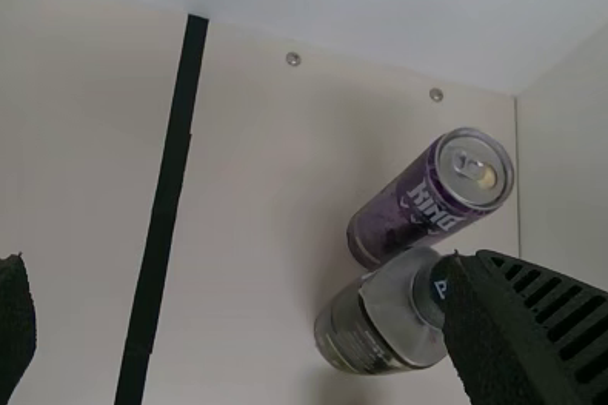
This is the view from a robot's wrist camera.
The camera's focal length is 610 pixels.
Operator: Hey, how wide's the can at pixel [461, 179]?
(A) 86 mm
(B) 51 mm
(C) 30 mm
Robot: B
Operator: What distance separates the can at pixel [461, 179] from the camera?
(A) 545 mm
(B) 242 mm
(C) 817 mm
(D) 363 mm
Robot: D
